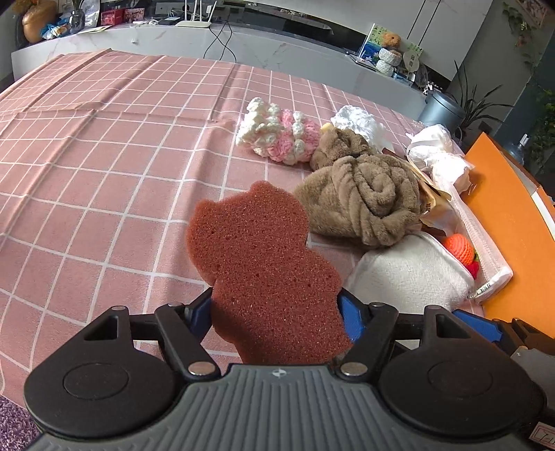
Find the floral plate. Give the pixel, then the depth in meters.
There isn't a floral plate in this view.
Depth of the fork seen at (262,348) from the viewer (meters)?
I can't spot any fork.
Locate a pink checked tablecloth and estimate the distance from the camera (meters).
(104,156), 0.212 m
